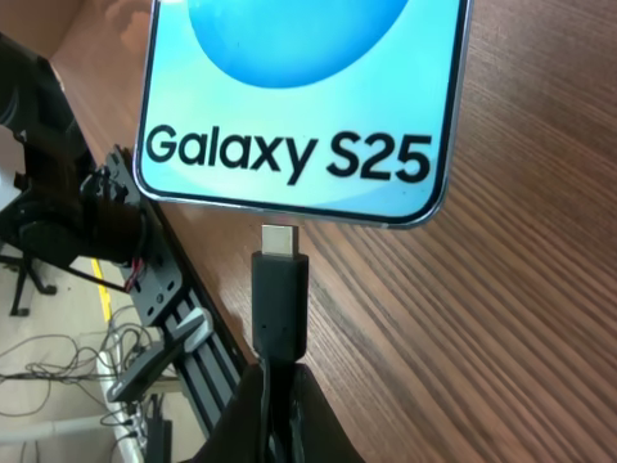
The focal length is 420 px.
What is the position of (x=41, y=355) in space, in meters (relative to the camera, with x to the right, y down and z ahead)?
(-1.247, 0.580, 1.854)

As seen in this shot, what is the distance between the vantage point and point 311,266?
327mm

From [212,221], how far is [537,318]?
27.9 centimetres

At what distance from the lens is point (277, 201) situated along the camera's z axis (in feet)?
0.274

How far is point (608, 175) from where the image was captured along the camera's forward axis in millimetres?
238

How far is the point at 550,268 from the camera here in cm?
24.3

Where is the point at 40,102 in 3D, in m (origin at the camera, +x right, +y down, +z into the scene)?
(-0.939, -0.453, 1.387)

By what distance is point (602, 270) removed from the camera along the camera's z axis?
23.0 centimetres

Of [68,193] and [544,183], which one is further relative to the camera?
[68,193]

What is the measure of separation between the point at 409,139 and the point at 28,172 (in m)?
0.329

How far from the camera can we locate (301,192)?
0.082m

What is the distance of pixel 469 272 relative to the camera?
0.869 ft

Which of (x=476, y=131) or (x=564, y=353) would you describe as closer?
(x=564, y=353)

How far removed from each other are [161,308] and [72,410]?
1.637 m

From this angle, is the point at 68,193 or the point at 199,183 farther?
the point at 68,193

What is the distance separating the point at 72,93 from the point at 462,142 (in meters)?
0.617

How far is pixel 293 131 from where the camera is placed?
8.3 cm

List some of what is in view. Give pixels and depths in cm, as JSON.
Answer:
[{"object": "charger plug", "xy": [282, 299], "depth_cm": 9.4}]
